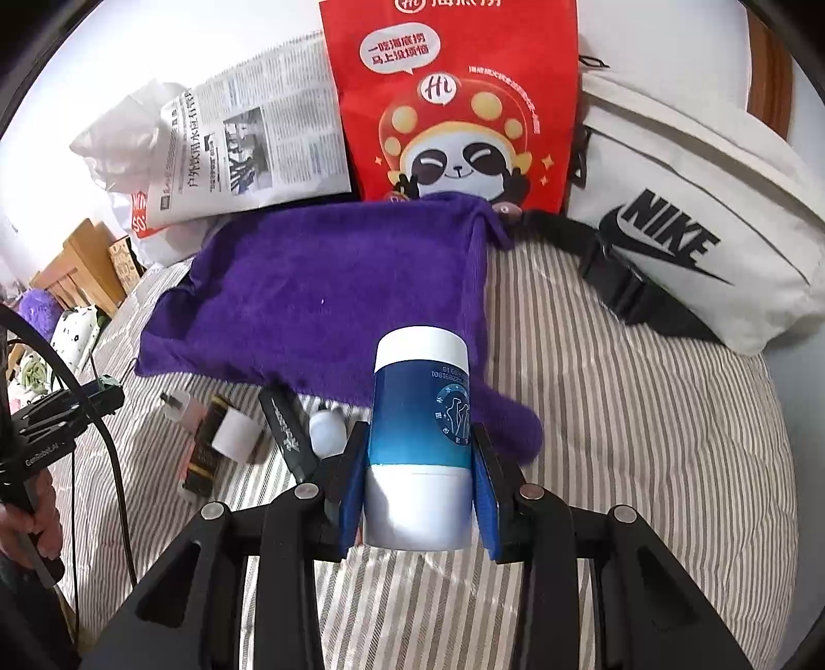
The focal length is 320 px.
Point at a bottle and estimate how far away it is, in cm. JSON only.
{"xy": [421, 444], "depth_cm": 9.1}
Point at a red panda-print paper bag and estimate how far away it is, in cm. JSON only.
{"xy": [454, 103], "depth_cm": 22.4}
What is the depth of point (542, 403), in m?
0.198
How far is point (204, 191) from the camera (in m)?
0.284
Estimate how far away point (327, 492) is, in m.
0.076
